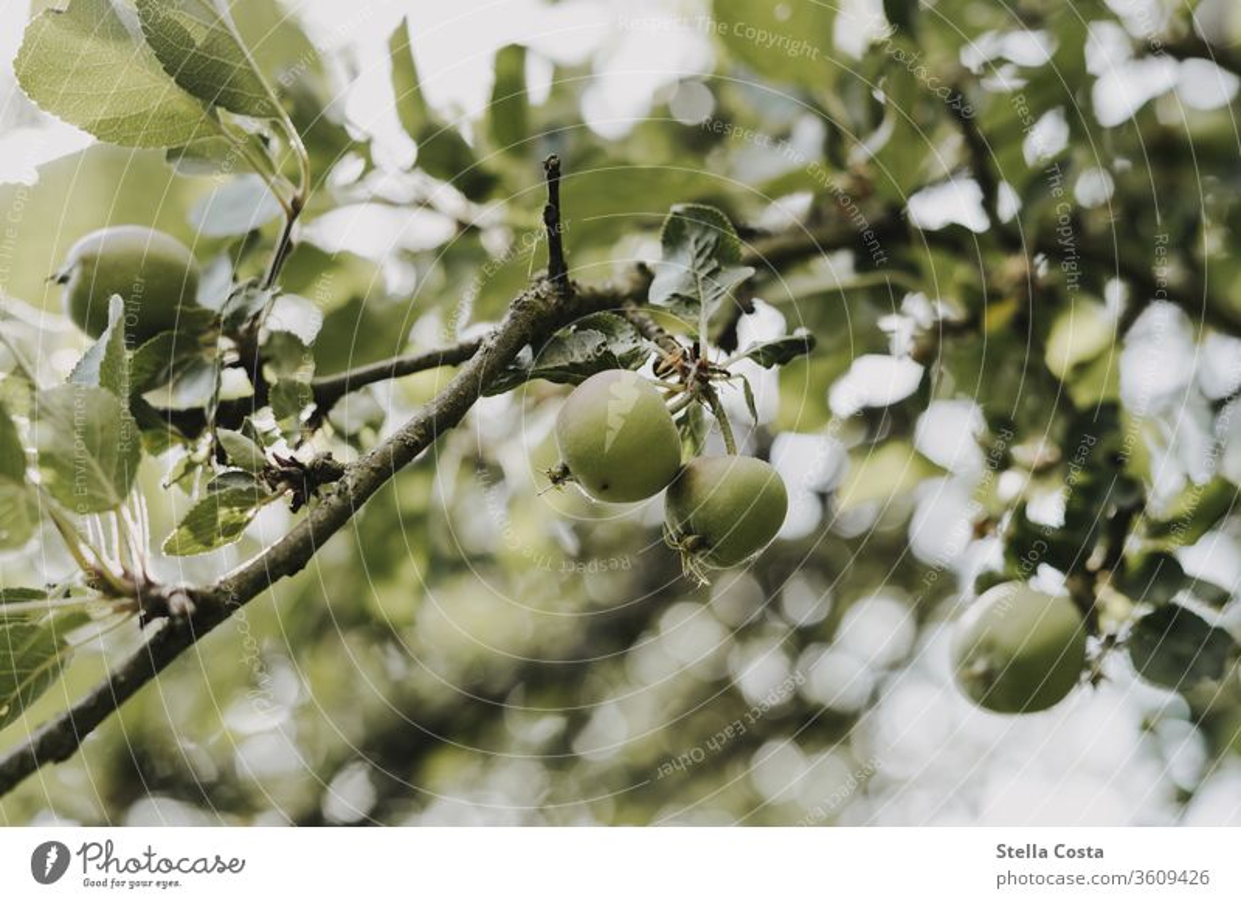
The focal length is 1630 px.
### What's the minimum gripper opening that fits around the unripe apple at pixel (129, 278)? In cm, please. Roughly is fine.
About 4cm, judging by the image.

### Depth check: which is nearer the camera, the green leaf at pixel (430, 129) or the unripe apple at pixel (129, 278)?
Pretty sure it's the unripe apple.

